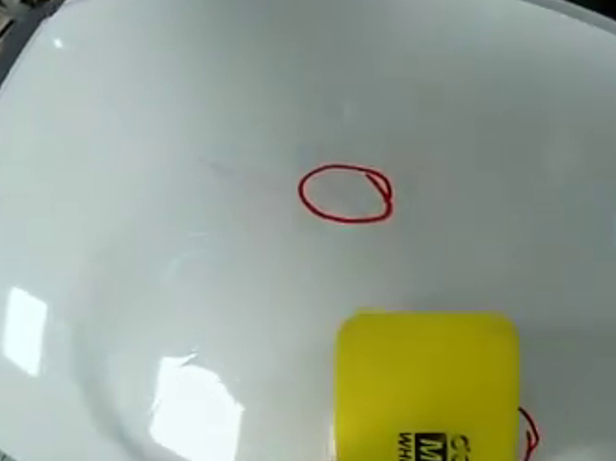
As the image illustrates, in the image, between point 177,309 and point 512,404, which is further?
point 177,309

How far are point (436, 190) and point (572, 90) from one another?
9.1 centimetres

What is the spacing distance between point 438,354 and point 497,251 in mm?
68

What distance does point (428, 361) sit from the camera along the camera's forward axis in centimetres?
8.9

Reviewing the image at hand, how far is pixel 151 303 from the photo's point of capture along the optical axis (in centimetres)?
16.6

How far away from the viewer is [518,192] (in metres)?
0.143

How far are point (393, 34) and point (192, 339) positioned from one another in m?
0.169

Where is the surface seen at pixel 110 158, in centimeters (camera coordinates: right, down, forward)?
(-11.2, -4.3, 19.7)

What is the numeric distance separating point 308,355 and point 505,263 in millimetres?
84

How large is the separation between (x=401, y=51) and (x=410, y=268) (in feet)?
0.354

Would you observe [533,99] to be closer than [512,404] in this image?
No

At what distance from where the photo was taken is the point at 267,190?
167 mm

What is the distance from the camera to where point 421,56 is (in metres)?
0.172

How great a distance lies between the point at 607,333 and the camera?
11.8cm

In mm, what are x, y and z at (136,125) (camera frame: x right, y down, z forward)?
(-98, -60, 199)

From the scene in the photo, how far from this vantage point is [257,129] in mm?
177

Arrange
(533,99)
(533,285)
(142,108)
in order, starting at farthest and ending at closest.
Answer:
(142,108)
(533,99)
(533,285)

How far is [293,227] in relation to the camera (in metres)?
0.159

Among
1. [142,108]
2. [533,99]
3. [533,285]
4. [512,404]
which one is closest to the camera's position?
[512,404]

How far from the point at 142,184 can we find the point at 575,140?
0.205 meters

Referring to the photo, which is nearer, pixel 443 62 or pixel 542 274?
pixel 542 274

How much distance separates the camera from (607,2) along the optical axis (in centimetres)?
64.2

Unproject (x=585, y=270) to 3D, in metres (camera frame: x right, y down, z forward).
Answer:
(0.109, 0.013, 0.127)
